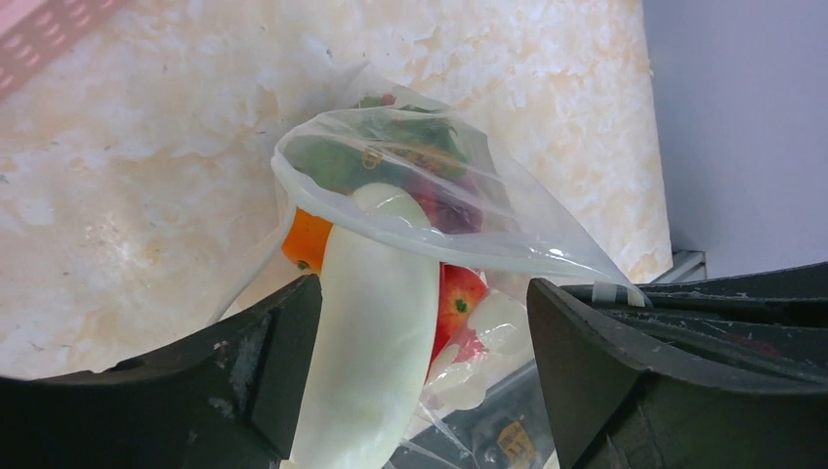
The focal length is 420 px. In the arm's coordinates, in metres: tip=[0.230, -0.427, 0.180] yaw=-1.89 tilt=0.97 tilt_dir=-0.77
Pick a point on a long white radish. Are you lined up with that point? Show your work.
Long white radish: at (381, 280)
Spot straight below the gripper: (372, 276)
Error right in the image: about 0.003 m
Error up in the image: about -0.002 m
Image right, in the arm's axes = (cos(yaw), sin(yaw)) = (cos(-1.89), sin(-1.89)) = (-0.314, -0.949)
Image up, in the arm's axes = (-sin(yaw), cos(yaw)) = (0.949, -0.314)
Move = error right * image right + error up * image up = 0.003 * (-0.314, -0.949) + (-0.002) * (0.949, -0.314) = (-0.003, -0.002) m
New position = tip + move = (0.230, -0.427) + (-0.003, -0.002) = (0.227, -0.429) m
Distance to move = sqrt((-0.003)^2 + (-0.002)^2) = 0.004 m
Lined up (within 0.02 m)? 0.004 < 0.02, so yes
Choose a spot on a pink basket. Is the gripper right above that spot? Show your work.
Pink basket: at (44, 24)
Spot straight below the gripper: (372, 276)
Error right in the image: about -0.119 m
Error up in the image: about 0.104 m
Image right, in the arm's axes = (cos(yaw), sin(yaw)) = (cos(-1.89), sin(-1.89)) = (-0.314, -0.949)
Image up, in the arm's axes = (-sin(yaw), cos(yaw)) = (0.949, -0.314)
Move = error right * image right + error up * image up = -0.119 * (-0.314, -0.949) + 0.104 * (0.949, -0.314) = (0.136, 0.080) m
New position = tip + move = (0.230, -0.427) + (0.136, 0.080) = (0.366, -0.347) m
Distance to move = sqrt(0.136^2 + 0.080^2) = 0.158 m
Lined up (within 0.02 m)? 0.158 >= 0.02, so no
